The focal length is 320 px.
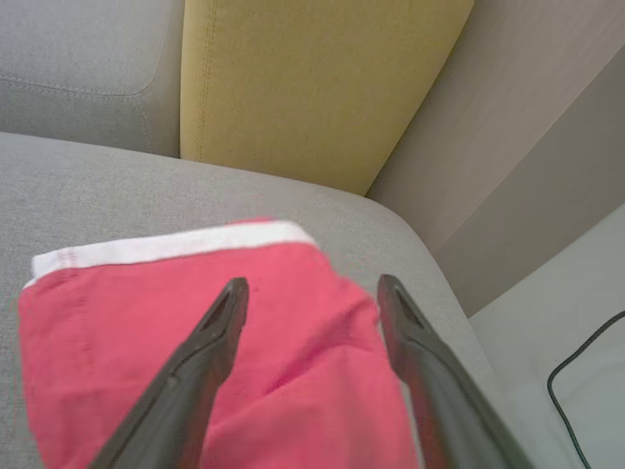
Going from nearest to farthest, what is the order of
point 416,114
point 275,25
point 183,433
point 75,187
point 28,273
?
point 183,433 → point 28,273 → point 75,187 → point 275,25 → point 416,114

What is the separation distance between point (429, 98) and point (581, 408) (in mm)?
504

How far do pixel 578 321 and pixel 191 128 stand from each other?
62.9cm

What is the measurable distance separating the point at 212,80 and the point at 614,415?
2.247 ft

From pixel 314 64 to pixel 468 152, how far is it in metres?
0.207

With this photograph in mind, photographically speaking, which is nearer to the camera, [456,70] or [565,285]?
[456,70]

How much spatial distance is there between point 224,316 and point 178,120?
488 mm

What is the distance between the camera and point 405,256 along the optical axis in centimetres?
33.8

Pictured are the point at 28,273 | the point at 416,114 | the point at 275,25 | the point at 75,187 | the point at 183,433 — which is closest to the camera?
the point at 183,433

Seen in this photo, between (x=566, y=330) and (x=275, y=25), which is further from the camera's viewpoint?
(x=566, y=330)

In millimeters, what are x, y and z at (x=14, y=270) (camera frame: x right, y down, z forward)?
(-170, 20, 175)

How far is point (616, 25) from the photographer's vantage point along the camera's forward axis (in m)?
0.266

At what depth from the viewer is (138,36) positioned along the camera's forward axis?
1.687 ft

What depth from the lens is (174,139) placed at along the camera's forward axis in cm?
49.5

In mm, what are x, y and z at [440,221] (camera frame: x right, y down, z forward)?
(169, -17, 428)

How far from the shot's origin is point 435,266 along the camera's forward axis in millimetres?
354

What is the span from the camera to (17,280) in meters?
0.171

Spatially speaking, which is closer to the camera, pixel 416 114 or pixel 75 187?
pixel 75 187

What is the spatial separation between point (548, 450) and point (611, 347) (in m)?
0.193

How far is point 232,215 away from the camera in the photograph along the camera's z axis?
10.91 inches

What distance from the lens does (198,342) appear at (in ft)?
0.257

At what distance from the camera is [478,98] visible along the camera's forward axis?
1.261 ft

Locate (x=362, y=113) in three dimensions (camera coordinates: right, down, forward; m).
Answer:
(0.064, -0.155, 0.427)
